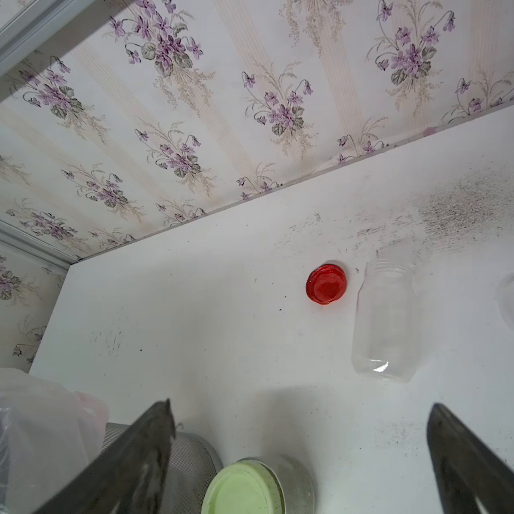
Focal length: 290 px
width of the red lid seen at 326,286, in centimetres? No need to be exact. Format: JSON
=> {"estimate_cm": 7}
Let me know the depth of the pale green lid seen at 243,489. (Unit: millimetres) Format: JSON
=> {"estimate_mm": 278}
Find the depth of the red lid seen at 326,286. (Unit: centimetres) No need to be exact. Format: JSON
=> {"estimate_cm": 45}
